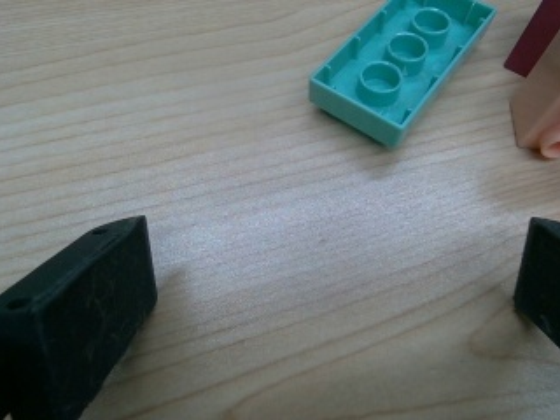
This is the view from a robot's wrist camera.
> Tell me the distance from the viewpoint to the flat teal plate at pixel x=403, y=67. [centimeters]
12 cm
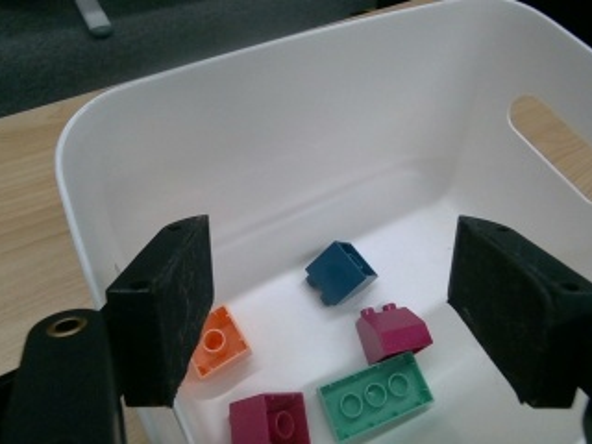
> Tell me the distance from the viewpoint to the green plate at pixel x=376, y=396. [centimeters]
24 cm
